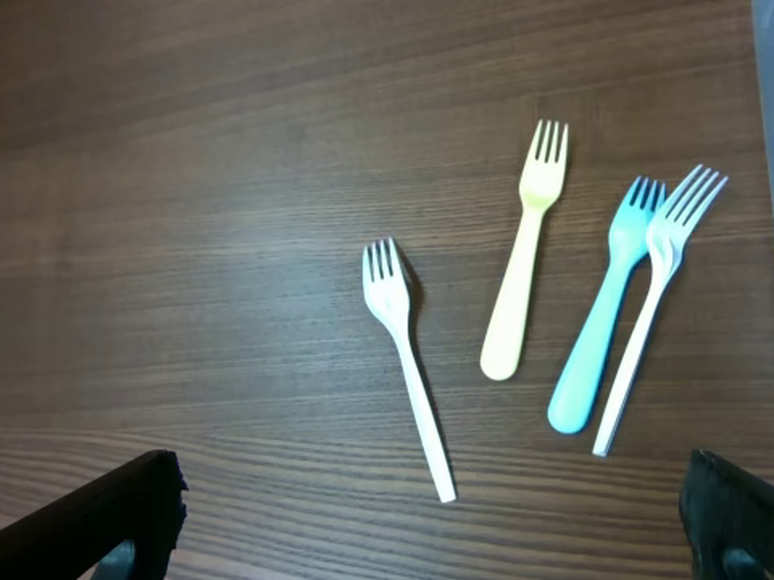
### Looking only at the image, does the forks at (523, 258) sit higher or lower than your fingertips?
higher

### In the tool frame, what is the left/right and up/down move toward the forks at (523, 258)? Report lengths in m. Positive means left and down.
(-0.054, 0.050)

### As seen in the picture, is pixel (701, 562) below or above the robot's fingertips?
below

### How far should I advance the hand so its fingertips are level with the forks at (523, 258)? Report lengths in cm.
22.3

